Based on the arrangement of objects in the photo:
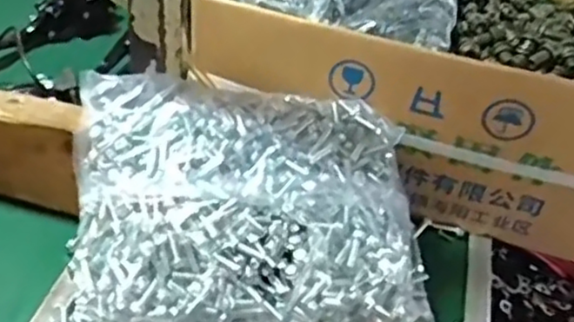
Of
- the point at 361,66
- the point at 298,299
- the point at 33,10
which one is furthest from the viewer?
the point at 33,10

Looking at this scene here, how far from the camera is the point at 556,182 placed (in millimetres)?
524

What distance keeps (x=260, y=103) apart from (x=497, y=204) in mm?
209

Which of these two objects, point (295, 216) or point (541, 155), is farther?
point (541, 155)

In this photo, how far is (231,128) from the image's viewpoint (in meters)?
0.474

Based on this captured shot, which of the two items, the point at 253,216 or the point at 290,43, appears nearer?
the point at 253,216

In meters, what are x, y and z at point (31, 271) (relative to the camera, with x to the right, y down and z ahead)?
(-0.190, 0.082, 0.502)

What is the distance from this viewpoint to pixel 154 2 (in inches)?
17.07

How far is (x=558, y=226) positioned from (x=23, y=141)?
1.383 feet

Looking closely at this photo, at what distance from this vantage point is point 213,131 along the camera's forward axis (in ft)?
1.545

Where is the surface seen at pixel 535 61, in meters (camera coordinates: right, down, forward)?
(0.183, -0.074, 0.515)

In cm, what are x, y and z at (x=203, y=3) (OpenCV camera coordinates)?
(-6.4, -12.1, 52.0)

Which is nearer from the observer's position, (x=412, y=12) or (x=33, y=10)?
(x=412, y=12)

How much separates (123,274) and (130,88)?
0.132 metres

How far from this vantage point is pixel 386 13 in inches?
20.47

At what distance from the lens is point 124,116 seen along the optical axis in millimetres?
472

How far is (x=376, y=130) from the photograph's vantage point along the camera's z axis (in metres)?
0.509

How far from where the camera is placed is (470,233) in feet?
1.894

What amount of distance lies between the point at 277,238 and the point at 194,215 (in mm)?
57

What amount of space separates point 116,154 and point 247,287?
4.90 inches

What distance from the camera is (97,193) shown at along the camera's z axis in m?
0.447

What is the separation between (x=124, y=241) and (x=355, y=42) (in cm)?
21.6

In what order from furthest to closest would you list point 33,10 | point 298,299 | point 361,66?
point 33,10
point 361,66
point 298,299
